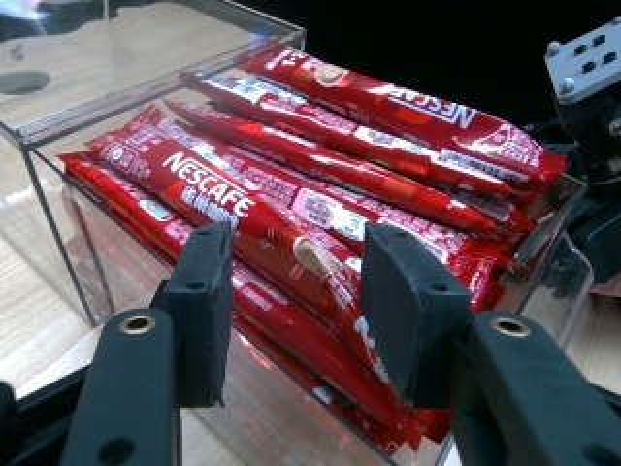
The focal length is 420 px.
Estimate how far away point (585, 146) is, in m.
0.189
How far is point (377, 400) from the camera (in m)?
0.102
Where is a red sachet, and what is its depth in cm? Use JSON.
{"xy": [478, 140], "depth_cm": 16.1}
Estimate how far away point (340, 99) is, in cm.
18.2
